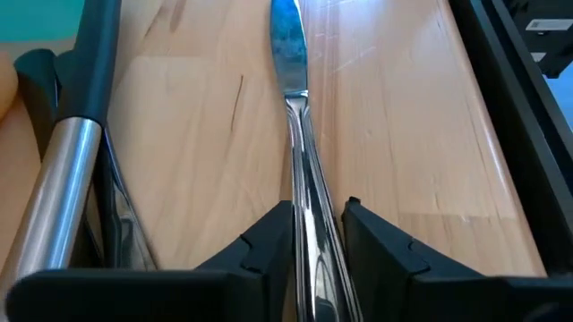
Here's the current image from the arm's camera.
From where the picture was taken, the shiny steel table knife at (300,153) is about 11.2 centimetres away.
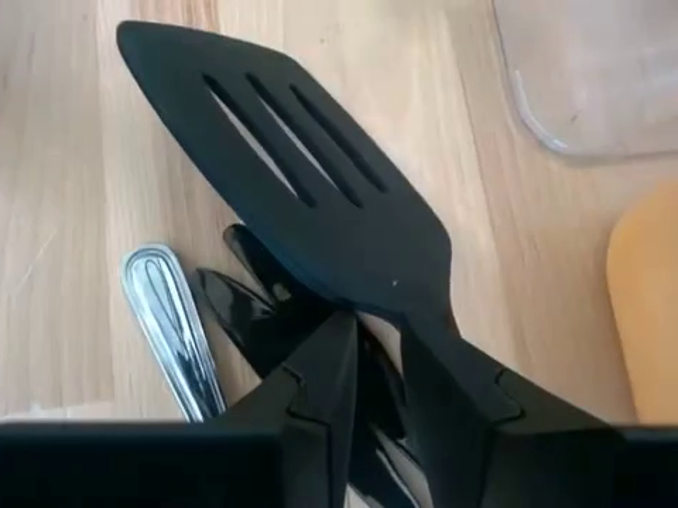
From where the picture was taken, the steel spoon at (173,332) is about 15.6 centimetres away.
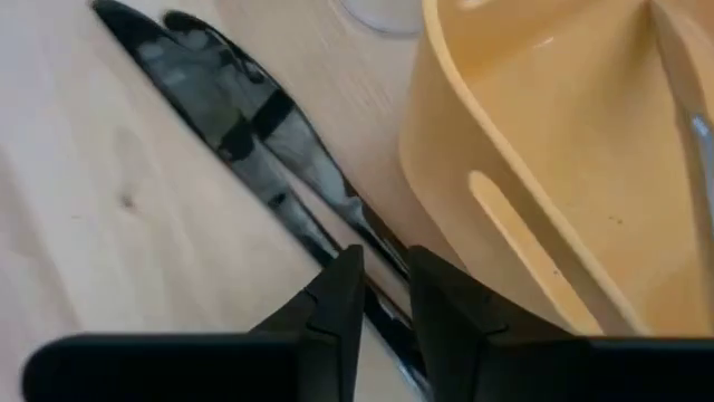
From where the picture was taken, the yellow tray at (536,156) is about 15.8 centimetres away.
